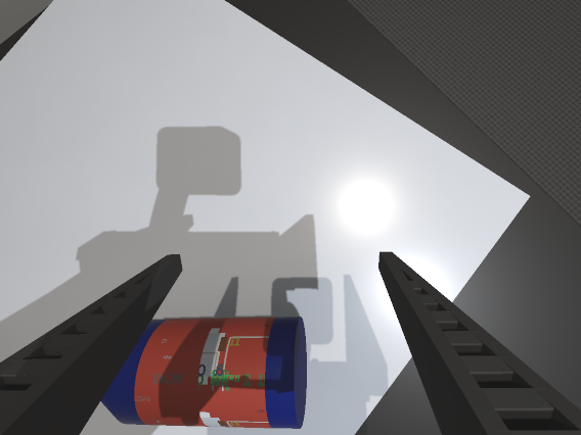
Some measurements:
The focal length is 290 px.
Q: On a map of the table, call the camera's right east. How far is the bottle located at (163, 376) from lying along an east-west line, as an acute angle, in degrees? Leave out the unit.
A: 2
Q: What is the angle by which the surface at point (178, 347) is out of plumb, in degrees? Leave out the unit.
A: 49
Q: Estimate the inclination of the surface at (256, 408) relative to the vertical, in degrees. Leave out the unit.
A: 71
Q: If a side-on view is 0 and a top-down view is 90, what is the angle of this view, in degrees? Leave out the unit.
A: 79
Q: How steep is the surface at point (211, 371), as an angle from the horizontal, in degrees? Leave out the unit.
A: 17
